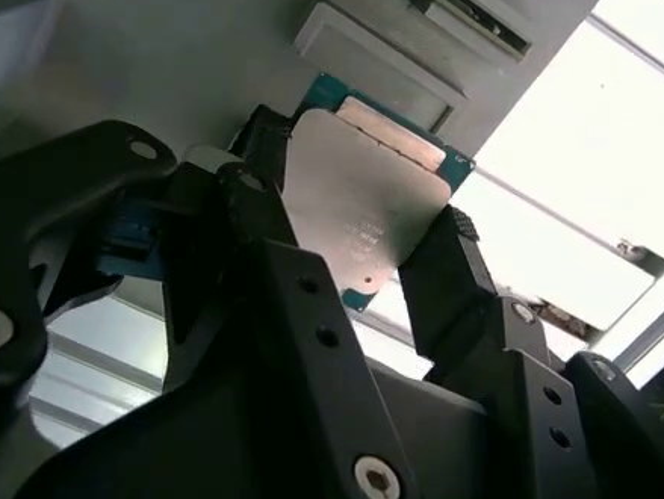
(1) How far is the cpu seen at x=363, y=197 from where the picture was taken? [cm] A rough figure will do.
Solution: Around 15 centimeters
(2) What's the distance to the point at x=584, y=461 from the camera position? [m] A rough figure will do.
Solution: Around 0.09 meters
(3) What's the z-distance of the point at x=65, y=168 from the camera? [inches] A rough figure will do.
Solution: Around 4 inches
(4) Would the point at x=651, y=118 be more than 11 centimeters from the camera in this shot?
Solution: Yes
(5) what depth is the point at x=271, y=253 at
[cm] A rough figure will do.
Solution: Around 9 centimeters
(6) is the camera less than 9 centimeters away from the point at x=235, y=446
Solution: Yes
